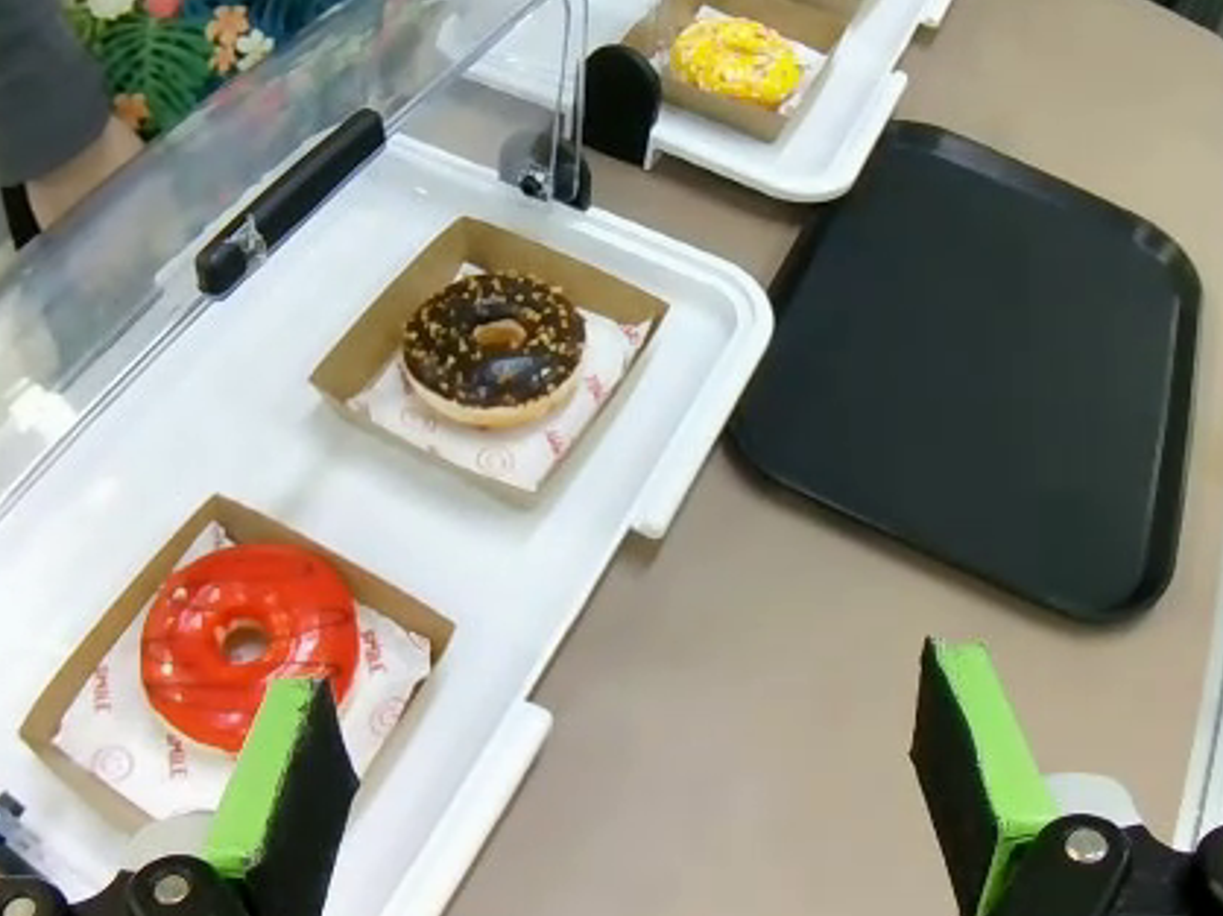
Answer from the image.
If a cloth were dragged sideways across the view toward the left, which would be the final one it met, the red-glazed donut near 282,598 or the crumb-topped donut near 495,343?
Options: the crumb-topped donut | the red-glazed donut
the red-glazed donut
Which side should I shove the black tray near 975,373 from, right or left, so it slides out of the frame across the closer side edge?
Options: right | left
left
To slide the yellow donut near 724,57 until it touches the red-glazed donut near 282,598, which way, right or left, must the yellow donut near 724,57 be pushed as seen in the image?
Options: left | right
left
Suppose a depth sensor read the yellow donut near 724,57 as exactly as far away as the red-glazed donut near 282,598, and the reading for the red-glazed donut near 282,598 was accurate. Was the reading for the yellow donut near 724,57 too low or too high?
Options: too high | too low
too low
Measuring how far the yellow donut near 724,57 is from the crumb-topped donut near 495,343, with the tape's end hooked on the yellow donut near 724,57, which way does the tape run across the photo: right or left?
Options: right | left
left
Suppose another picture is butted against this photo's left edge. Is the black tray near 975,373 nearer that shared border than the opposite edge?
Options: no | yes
no
